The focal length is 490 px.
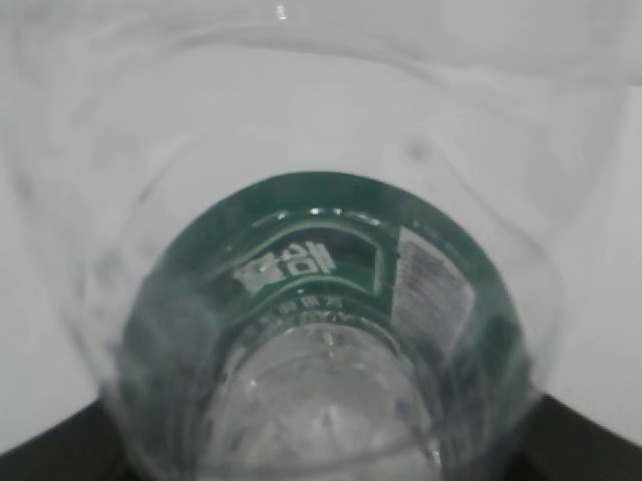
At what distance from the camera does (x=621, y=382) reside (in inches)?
6.27

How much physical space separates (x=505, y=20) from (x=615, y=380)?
27.2 centimetres

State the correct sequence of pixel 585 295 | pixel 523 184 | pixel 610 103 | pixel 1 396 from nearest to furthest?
pixel 1 396 → pixel 585 295 → pixel 523 184 → pixel 610 103

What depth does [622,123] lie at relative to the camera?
11.61 inches

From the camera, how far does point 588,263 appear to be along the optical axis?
7.93 inches

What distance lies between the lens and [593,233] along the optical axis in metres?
0.216

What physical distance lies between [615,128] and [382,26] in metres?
0.166

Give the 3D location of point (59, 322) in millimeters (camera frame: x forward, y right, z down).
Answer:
(169, -90, 34)

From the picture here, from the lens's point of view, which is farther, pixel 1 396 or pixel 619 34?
pixel 619 34

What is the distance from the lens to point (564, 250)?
207mm

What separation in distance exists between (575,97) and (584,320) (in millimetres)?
195

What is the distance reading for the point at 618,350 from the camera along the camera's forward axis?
6.64 inches

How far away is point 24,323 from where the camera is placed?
0.167 metres

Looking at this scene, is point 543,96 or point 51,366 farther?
point 543,96

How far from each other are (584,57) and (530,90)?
68mm

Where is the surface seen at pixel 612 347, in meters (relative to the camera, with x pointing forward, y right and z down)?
(0.170, 0.099, 0.043)

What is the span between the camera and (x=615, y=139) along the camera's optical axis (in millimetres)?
280

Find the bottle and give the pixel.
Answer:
(331, 302)
